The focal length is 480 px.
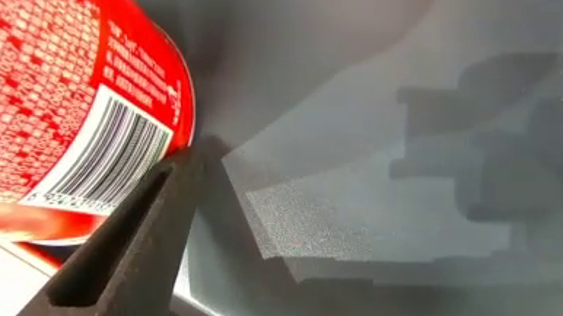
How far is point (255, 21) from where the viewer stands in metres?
0.129

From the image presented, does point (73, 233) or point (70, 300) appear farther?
point (73, 233)

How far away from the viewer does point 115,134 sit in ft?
0.333

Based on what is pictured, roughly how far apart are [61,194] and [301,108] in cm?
5.7

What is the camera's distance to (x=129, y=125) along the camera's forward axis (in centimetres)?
10.4

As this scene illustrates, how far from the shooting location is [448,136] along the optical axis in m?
0.117

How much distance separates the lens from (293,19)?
5.04 inches

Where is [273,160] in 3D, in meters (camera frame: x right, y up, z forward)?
(-0.001, -0.001, 0.127)

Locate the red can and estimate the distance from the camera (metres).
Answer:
(15, 86), 0.078 metres

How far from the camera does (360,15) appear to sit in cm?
12.6

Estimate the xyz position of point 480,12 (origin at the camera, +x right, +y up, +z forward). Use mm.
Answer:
(52, 38, 122)

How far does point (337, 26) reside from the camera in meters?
0.126

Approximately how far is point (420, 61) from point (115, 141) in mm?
75

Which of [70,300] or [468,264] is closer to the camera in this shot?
[70,300]

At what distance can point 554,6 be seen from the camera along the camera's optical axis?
119mm

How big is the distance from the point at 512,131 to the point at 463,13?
0.110 ft

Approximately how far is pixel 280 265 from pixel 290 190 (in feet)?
0.067
